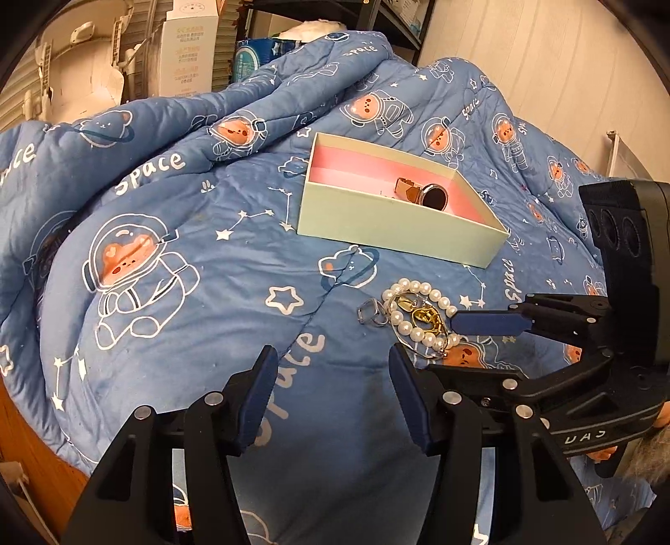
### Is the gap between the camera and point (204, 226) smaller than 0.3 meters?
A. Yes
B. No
A

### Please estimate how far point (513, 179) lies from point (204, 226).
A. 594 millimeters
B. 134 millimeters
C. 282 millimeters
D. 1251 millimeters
A

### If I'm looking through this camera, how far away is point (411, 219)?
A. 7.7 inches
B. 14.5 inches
A

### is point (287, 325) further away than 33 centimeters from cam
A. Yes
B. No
B

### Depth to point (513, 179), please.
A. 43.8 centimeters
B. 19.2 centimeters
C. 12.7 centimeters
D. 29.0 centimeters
A

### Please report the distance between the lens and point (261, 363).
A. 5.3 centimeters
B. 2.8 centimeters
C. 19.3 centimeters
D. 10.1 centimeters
D

